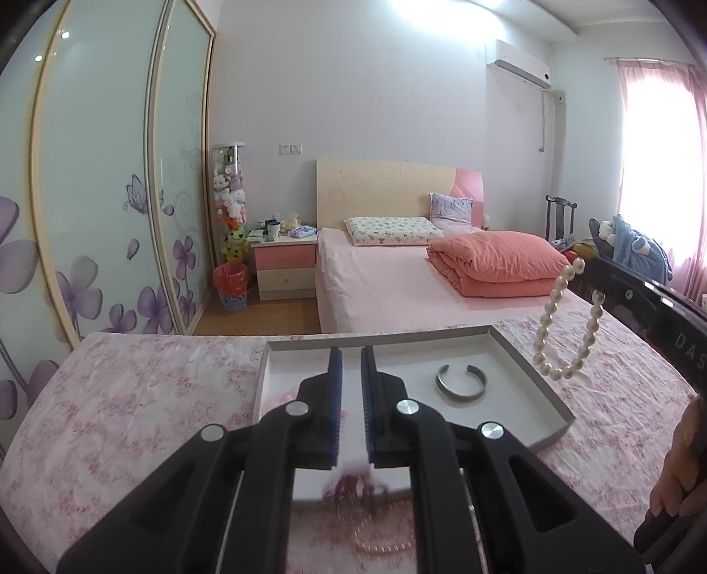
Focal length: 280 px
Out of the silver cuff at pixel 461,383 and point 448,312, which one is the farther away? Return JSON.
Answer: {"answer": "point 448,312"}
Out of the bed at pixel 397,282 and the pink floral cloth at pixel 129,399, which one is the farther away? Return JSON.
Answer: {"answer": "bed"}
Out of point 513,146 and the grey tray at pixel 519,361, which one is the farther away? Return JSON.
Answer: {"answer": "point 513,146"}
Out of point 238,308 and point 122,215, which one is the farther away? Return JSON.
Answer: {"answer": "point 238,308"}
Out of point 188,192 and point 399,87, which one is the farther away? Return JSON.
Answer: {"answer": "point 399,87"}
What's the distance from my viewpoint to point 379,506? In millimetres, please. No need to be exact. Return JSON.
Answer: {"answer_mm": 176}
